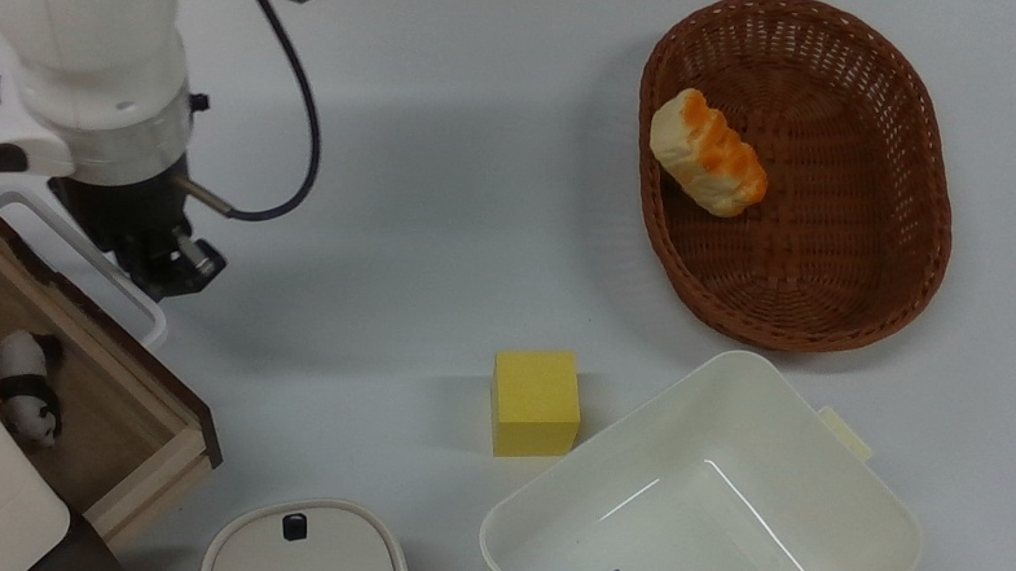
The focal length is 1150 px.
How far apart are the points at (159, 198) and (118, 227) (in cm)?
3.1
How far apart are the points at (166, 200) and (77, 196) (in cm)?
4.9
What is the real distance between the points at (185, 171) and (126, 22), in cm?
15.4
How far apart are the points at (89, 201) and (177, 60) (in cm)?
10.8
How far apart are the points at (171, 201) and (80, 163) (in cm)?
7.2
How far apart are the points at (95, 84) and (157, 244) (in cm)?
16.2
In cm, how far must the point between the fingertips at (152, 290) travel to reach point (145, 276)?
5.1
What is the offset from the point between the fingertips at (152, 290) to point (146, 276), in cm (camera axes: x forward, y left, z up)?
-5.0, -0.9, 0.4
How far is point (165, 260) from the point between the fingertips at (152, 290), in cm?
5.5
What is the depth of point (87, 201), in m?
0.650
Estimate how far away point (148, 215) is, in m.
0.664
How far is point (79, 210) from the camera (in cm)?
66.5
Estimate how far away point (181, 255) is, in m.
0.713
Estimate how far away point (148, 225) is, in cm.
67.3
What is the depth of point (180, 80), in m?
0.599
